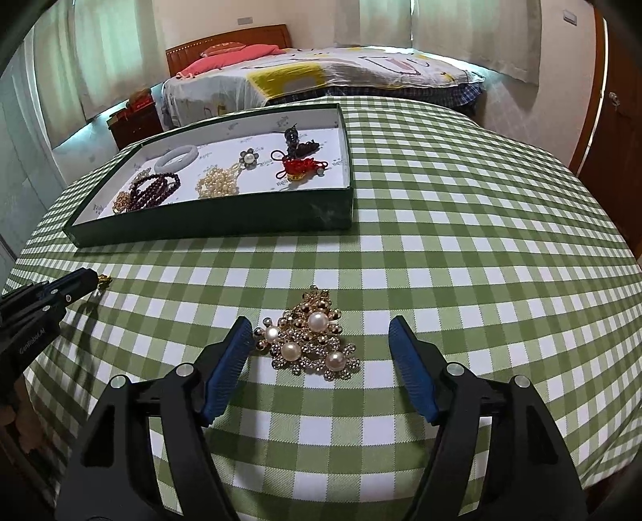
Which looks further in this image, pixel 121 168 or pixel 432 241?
pixel 121 168

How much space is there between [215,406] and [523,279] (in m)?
0.196

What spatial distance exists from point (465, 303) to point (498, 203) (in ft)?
0.431

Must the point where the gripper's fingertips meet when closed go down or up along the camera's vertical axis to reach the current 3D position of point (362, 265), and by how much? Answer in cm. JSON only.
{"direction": "up", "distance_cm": 3.2}

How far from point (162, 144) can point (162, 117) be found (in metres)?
2.145

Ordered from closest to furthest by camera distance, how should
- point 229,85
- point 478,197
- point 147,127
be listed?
point 478,197
point 229,85
point 147,127

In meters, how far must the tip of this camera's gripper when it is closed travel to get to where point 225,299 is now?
0.063

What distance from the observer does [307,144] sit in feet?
0.822

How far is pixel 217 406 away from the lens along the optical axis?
0.066 m

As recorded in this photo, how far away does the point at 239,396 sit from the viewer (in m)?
0.105

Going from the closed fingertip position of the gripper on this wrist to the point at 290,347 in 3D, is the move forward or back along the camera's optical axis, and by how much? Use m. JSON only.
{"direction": "back", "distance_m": 0.018}

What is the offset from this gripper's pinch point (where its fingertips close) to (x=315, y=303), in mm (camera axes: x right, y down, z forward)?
(-4, -14, -11)

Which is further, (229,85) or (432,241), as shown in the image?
(229,85)

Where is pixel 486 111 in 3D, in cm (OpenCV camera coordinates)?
(106.5, -94.9, 111.7)

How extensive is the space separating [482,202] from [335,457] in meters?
0.228

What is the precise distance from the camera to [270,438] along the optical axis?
9.1cm

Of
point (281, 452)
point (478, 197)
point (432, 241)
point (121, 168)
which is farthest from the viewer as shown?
point (121, 168)

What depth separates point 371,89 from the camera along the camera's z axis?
26.55 inches

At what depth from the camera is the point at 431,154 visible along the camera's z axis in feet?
0.822

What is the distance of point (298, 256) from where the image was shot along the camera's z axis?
0.532 feet

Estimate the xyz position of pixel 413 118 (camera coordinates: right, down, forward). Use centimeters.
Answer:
(14.5, -21.9, 32.4)

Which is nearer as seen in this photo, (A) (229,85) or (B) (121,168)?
(B) (121,168)

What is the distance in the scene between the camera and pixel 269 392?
0.107m

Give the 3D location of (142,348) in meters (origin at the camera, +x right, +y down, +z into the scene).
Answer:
(-0.115, 0.058, 0.121)

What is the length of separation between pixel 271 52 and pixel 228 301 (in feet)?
7.937

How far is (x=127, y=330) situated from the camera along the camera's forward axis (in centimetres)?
12.9

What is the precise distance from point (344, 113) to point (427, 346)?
14.05 inches
